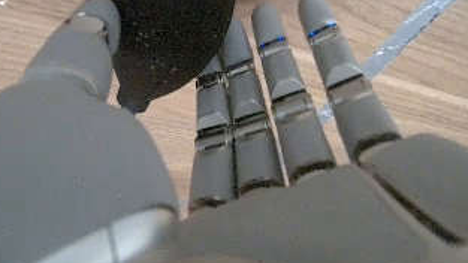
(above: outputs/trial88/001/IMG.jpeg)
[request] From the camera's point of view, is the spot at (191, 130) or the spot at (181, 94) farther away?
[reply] Looks like the spot at (191, 130).
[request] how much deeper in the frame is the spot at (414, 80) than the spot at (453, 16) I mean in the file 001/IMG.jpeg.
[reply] 4.6 cm behind.
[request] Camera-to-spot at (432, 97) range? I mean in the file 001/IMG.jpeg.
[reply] About 28.5 cm.
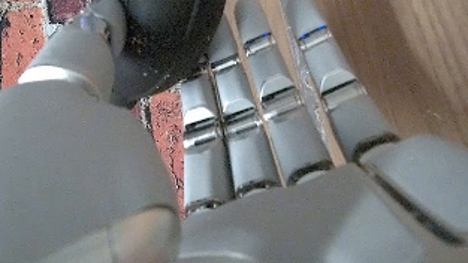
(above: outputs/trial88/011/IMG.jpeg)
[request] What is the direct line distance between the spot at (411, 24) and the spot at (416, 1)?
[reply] They're about 1.1 cm apart.
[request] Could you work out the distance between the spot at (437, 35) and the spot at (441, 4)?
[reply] Around 1.4 cm, point to point.
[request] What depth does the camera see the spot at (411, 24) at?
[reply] Estimated at 18.2 cm.
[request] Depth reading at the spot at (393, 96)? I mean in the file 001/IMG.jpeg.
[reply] About 27.8 cm from the camera.
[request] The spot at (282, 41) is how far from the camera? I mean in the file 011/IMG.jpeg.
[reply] 31.2 cm or so.
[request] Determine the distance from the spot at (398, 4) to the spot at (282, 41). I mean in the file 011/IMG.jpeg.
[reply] Estimated: 13.3 cm.
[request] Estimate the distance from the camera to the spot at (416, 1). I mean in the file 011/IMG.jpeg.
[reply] Somewhere near 17.8 cm.
